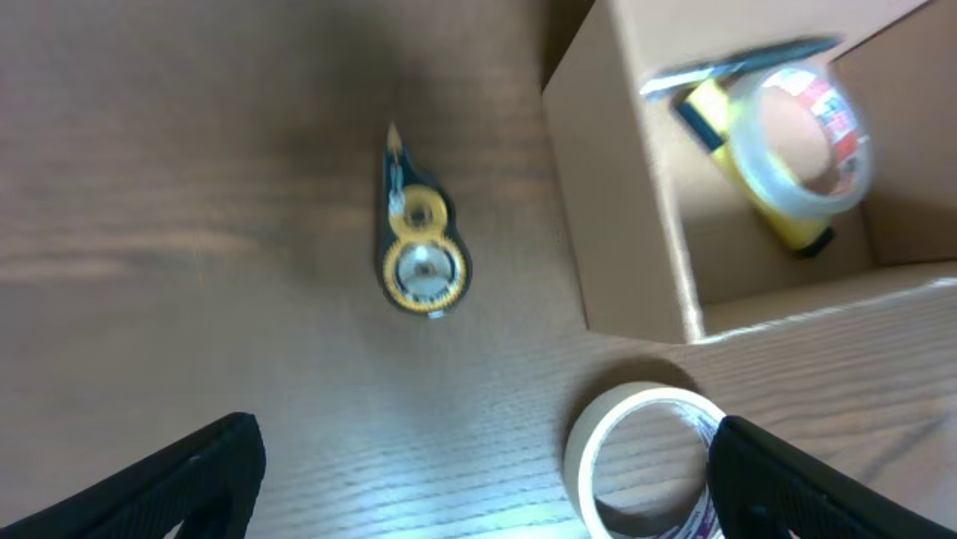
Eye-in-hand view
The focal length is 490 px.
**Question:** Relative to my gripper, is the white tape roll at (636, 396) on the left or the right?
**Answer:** right

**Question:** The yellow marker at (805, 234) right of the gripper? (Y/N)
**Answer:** Y

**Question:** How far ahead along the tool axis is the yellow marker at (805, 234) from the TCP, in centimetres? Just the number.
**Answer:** 18.0

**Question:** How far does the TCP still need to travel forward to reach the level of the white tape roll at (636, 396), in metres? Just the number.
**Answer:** 0.117

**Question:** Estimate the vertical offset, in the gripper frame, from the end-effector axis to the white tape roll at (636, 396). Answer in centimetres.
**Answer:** down 8.9

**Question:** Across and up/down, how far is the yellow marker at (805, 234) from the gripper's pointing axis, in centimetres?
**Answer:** right 18.0, then down 2.8

